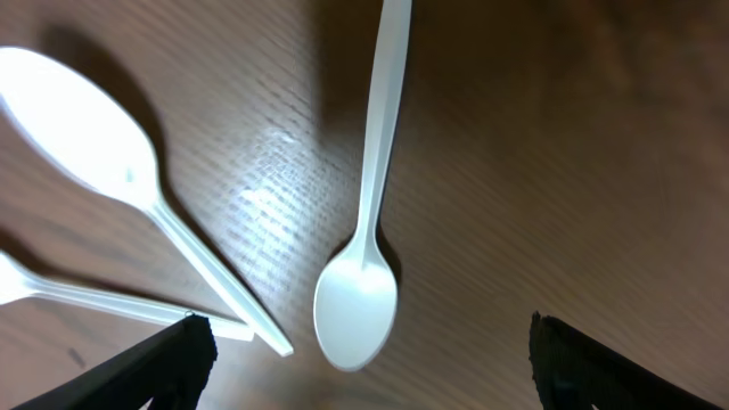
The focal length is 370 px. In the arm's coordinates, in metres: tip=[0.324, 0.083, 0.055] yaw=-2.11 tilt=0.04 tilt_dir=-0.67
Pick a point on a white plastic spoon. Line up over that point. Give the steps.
White plastic spoon: pixel (21, 284)
Where the gripper would land: (366, 216)
Gap right in the picture ≈ -0.165 m
Gap up in the picture ≈ -0.037 m
Picture right, in the arm's axes = (cos(yaw), sin(yaw)) = (cos(-2.11), sin(-2.11)) = (-0.513, -0.858)
Picture up, in the arm's axes = (-sin(yaw), cos(yaw)) = (0.858, -0.513)
Move = gap right * picture right + gap up * picture up = -0.165 * (-0.513, -0.858) + (-0.037) * (0.858, -0.513) = (0.053, 0.161) m
Target = tip + move = (0.324, 0.083) + (0.053, 0.161) = (0.377, 0.244) m
Distance to move = sqrt(0.053^2 + 0.161^2) = 0.169 m
Lined up before the move (within 0.02 m)? 0.169 >= 0.02, so no
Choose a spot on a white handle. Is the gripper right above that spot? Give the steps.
White handle: pixel (236, 296)
Where the gripper would land: (366, 216)
Gap right in the picture ≈ -0.063 m
Gap up in the picture ≈ -0.045 m
Picture right, in the arm's axes = (cos(yaw), sin(yaw)) = (cos(-2.11), sin(-2.11)) = (-0.513, -0.858)
Picture up, in the arm's axes = (-sin(yaw), cos(yaw)) = (0.858, -0.513)
Move = gap right * picture right + gap up * picture up = -0.063 * (-0.513, -0.858) + (-0.045) * (0.858, -0.513) = (-0.006, 0.077) m
Target = tip + move = (0.324, 0.083) + (-0.006, 0.077) = (0.318, 0.160) m
Distance to move = sqrt((-0.006)^2 + 0.077^2) = 0.077 m
Lined up (within 0.02 m)? 0.077 >= 0.02, so no
